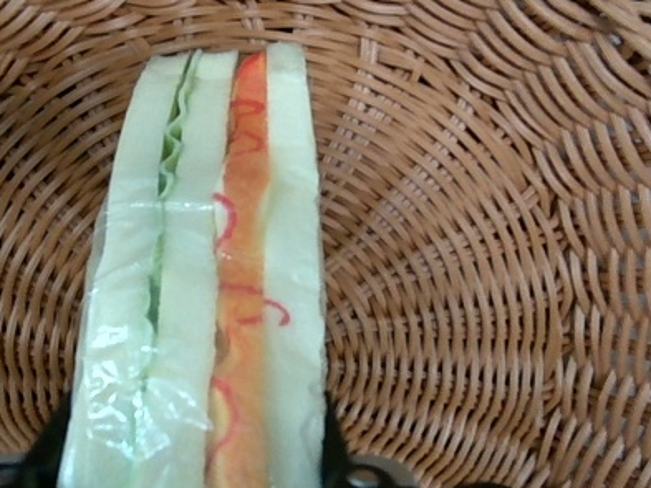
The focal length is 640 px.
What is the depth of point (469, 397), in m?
0.220
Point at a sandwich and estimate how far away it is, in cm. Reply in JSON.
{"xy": [212, 306], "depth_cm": 12.6}
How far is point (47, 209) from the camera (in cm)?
20.6
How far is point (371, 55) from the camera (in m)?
0.192
